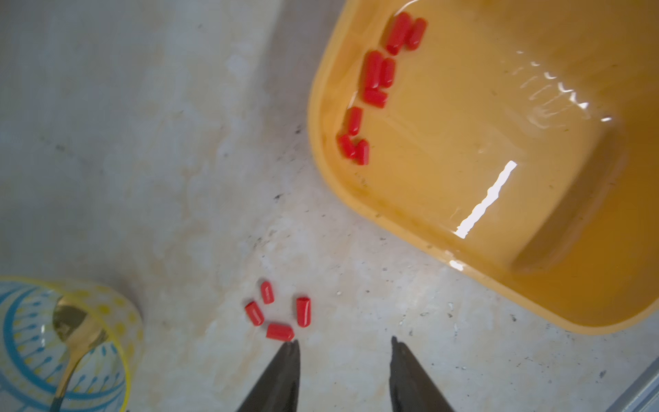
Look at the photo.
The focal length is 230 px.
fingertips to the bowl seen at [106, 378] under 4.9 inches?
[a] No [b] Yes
a

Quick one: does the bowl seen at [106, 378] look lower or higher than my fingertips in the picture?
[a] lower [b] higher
a

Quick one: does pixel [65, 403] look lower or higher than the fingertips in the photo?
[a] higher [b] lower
b

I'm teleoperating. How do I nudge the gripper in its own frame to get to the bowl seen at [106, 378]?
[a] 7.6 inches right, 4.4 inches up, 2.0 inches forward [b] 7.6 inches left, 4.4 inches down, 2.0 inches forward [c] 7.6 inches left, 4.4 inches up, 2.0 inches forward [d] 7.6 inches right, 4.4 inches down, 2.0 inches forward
b

